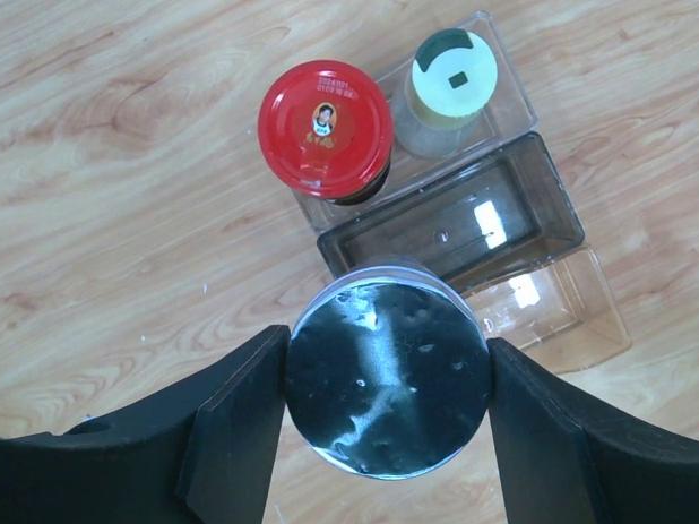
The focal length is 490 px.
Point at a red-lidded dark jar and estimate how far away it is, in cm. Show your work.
Pixel: (325, 123)
Edges: (260, 108), (391, 149)
Size in the image = √((391 − 260)² + (149 − 108)²) = 137 px
Physical size ≈ 6.6 cm
Depth = focal length × physical size / size in the image = 490 × 6.6 / 137 = 23.6 cm
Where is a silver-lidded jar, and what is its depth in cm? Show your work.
Pixel: (388, 384)
Edges: (313, 448), (462, 299)
Size in the image = √((462 − 313)² + (448 − 299)²) = 211 px
Physical size ≈ 5.5 cm
Depth = focal length × physical size / size in the image = 490 × 5.5 / 211 = 12.8 cm
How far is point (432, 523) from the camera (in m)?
0.41
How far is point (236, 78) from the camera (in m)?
0.36
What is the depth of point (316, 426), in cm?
12.7
